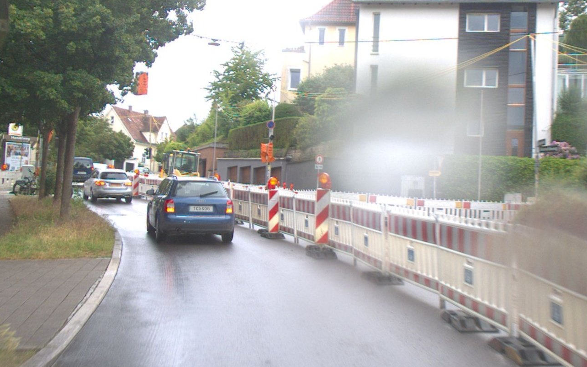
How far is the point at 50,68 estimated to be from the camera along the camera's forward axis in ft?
56.3

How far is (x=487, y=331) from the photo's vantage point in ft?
24.3

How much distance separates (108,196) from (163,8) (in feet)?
53.6

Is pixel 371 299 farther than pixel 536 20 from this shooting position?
No

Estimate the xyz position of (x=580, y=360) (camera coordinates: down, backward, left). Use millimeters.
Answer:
(1258, -5408, -2138)

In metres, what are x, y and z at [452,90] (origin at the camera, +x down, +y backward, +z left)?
(-4.62, -38.28, -8.35)

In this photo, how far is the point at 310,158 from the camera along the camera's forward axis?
38.3 meters

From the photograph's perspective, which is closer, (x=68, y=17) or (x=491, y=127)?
(x=68, y=17)

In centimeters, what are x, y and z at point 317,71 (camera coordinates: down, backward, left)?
(-818, -5678, -182)

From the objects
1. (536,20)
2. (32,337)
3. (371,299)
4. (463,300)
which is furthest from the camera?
(536,20)

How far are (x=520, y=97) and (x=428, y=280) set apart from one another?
34640 mm

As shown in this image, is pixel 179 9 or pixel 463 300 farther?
pixel 179 9

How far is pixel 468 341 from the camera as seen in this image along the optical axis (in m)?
7.16

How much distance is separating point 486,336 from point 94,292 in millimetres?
4832

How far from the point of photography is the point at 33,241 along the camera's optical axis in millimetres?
14500

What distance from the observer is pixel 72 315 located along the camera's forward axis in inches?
308

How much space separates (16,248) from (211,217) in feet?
12.7

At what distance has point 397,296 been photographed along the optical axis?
9571 mm

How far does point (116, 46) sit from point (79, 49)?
782 millimetres

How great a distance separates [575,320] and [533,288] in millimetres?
981

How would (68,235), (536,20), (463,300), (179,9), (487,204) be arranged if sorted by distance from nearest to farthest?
(463,300) → (68,235) → (179,9) → (487,204) → (536,20)

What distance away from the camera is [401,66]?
128 ft

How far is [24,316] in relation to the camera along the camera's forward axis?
779cm
